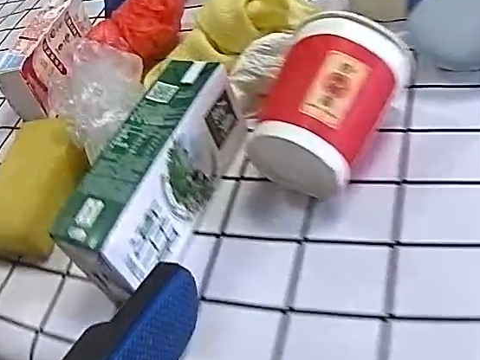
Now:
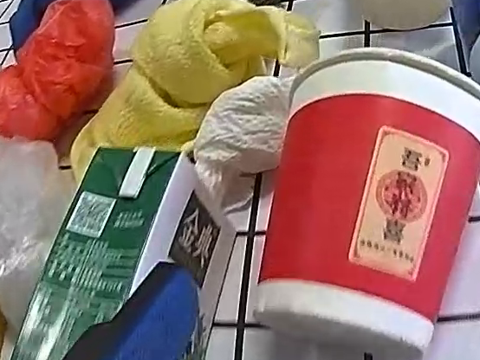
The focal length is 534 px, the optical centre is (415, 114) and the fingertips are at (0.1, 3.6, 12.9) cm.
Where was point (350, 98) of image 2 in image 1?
[318, 36]
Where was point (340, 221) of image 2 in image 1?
[299, 93]
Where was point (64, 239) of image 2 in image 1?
[142, 104]
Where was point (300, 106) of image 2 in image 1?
[293, 42]
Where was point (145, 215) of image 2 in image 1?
[194, 91]
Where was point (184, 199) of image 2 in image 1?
[219, 90]
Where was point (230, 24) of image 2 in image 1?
[262, 2]
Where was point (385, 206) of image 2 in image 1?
[325, 88]
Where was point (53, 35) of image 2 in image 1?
[142, 1]
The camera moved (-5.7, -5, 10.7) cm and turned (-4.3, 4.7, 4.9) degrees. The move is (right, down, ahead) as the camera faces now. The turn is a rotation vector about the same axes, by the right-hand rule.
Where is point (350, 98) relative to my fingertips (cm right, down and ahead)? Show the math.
In image 1: (318, 36)
Lens distortion: small
With the camera's turn undone = (318, 36) rotated by (4.3, -4.7, -4.9) degrees = (262, 3)
Shift in y = 3 - 98 = -95 px
Pixels from centre = 3 - 114 = -111 px
Depth = (focal length * move down - pixels from centre * move ahead) / shift = (534 * (-5) - (-111) * 10.7) / (-95) = (-2670 - (-1187.7)) / (-95) = -1482.3 / (-95) = 15.6 cm
Right of the camera = (x - centre x) * depth / focal length = (350 - 415) * 15.6 / 534 = -1.9 cm
Down from the camera = (y - centre y) * depth / focal length = (98 - 114) * 15.6 / 534 = -0.5 cm
From the fingertips = (right, down, depth) - fingertips = (-1.9, -0.5, 15.6) - (0.1, 3.6, 12.9) = (-2.0, -4.1, 2.7) cm
Is that point where the fingertips would close? no
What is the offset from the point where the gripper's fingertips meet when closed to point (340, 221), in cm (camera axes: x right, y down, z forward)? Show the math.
In image 1: (299, 93)
Lens distortion: small
With the camera's turn undone = (299, 93) rotated by (4.3, -4.7, -4.9) degrees = (248, 64)
Shift in y = 64 - 221 = -157 px
Pixels from centre = 64 - 114 = -50 px
Depth = (focal length * move down - pixels from centre * move ahead) / shift = (534 * (-5) - (-50) * 10.7) / (-157) = (-2670 - (-535)) / (-157) = -2135 / (-157) = 13.6 cm
Right of the camera = (x - centre x) * depth / focal length = (340 - 415) * 13.6 / 534 = -1.9 cm
Down from the camera = (y - centre y) * depth / focal length = (221 - 114) * 13.6 / 534 = 2.7 cm
From the fingertips = (right, down, depth) - fingertips = (-1.9, 2.7, 13.6) - (0.1, 3.6, 12.9) = (-2.0, -0.9, 0.7) cm
Is that point where the fingertips would close? maybe
